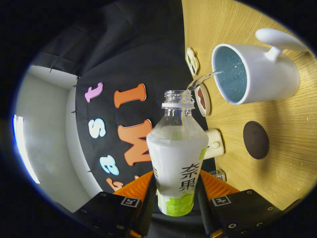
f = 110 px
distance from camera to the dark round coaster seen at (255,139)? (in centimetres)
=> From the viewpoint of this photo, the dark round coaster seen at (255,139) is 17.1 centimetres away.
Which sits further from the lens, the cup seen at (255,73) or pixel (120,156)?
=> Looking at pixel (120,156) and the cup seen at (255,73), the one further back is pixel (120,156).
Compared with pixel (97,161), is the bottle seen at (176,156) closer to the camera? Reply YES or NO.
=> YES
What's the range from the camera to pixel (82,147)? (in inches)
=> Pixel (82,147) lies at roughly 41.5 inches from the camera.
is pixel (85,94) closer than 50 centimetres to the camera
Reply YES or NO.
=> NO
